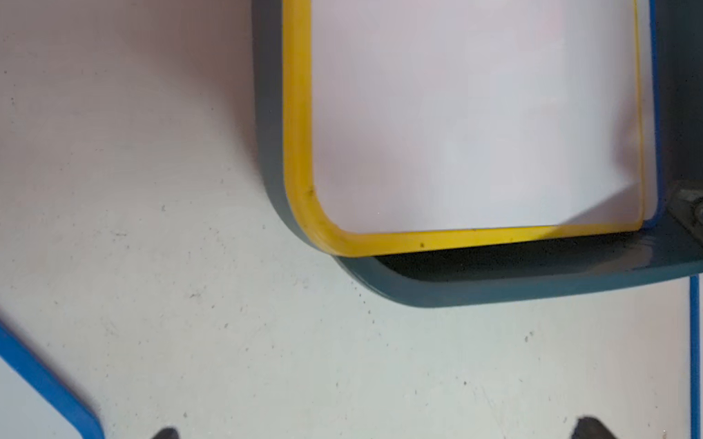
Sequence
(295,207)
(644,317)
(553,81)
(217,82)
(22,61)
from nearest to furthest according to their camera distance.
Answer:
1. (295,207)
2. (22,61)
3. (217,82)
4. (553,81)
5. (644,317)

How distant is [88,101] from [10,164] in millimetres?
30

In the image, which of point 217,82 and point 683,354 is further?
point 683,354

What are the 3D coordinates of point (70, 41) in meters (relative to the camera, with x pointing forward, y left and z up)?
(0.155, 0.095, 0.057)

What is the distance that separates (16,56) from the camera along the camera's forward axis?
148 millimetres

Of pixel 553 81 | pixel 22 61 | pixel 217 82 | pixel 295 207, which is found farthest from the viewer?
pixel 553 81

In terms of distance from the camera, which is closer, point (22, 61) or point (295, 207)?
point (295, 207)

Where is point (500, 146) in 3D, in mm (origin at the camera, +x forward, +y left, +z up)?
(243, -79, 37)

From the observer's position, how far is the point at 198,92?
17.7 cm

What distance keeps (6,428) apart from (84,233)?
0.194 ft

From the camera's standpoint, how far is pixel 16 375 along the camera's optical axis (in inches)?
5.85

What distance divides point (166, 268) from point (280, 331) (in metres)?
0.052

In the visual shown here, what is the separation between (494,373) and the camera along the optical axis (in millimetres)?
262

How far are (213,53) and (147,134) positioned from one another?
1.55 inches

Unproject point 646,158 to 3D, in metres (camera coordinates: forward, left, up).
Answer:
(0.335, -0.217, 0.043)

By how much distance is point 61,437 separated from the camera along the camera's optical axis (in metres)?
0.155

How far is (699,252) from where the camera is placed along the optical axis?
0.248 meters

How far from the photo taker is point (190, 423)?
0.177 metres

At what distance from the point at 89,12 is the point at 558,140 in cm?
24.4

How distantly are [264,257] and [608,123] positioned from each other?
0.818 feet

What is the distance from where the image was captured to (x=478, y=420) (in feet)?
0.839

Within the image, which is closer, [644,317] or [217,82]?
[217,82]

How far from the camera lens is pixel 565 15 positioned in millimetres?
271
